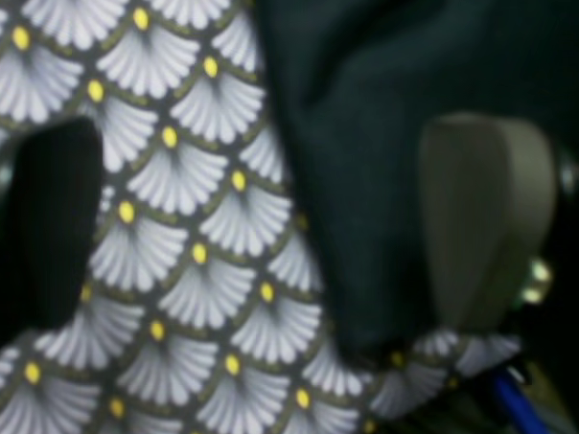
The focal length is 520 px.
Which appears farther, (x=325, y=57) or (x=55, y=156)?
(x=325, y=57)

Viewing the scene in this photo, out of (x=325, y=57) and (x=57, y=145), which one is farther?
(x=325, y=57)

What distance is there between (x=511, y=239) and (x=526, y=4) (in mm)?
132

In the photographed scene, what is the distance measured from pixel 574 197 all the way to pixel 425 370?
14.2 centimetres

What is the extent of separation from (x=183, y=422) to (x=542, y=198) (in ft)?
0.459

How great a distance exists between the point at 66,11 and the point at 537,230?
146mm

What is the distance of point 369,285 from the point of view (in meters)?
0.171

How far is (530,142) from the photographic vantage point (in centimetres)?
7.5

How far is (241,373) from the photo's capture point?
17.9 cm

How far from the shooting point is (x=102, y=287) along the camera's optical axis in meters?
0.162

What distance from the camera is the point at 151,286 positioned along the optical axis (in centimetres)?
16.8

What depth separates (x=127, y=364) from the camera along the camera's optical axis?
16.7cm

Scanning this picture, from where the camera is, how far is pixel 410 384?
201 millimetres

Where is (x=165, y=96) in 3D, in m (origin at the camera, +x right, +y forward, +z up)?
(-0.041, 0.166, 0.039)

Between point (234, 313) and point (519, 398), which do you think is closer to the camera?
point (234, 313)

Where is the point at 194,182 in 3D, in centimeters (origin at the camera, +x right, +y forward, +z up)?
(-3.2, 17.1, 1.2)

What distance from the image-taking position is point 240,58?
0.174 metres
